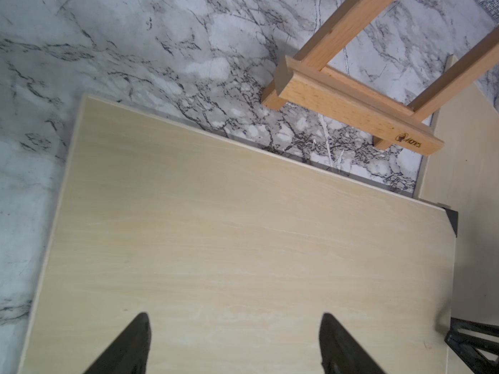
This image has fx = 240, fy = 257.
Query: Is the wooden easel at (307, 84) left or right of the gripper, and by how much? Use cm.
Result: I'd say 5.6 cm right.
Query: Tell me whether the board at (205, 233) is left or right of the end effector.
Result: From what I can see, left.
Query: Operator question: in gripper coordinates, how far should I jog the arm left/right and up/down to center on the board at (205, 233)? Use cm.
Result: You'd move 2.1 cm left and 3.2 cm down.
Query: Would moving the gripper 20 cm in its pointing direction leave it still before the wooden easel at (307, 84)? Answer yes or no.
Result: no
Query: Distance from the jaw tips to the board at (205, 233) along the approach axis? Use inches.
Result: Close to 3.9 in.
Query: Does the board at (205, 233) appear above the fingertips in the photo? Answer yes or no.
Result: Yes.
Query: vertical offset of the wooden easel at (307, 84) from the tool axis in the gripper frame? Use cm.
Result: Move 7.3 cm up.
